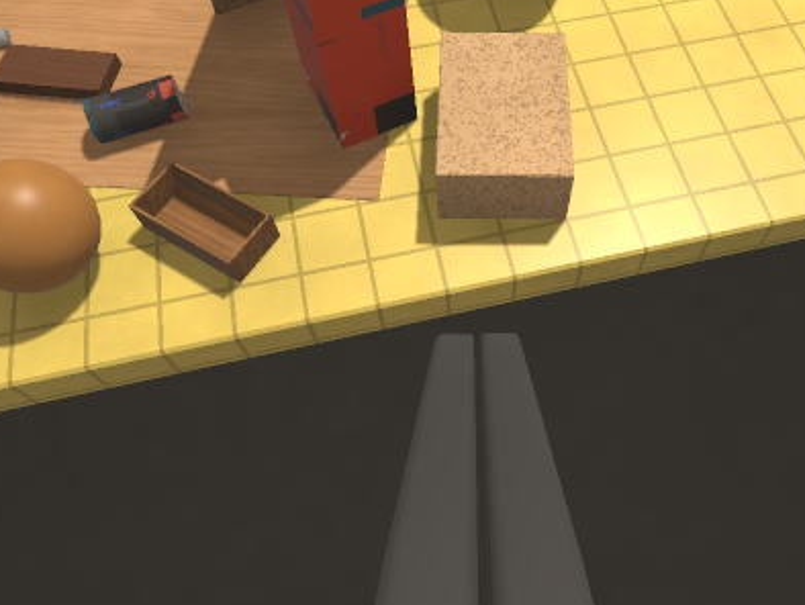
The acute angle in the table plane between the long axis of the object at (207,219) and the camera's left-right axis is 33°.
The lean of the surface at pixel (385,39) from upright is 0°.
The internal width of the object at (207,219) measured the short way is 3.1 cm.
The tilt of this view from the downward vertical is 27°.
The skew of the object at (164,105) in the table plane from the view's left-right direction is 20°.
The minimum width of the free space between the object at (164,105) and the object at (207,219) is 3.9 cm.
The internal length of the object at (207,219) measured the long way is 6.4 cm.
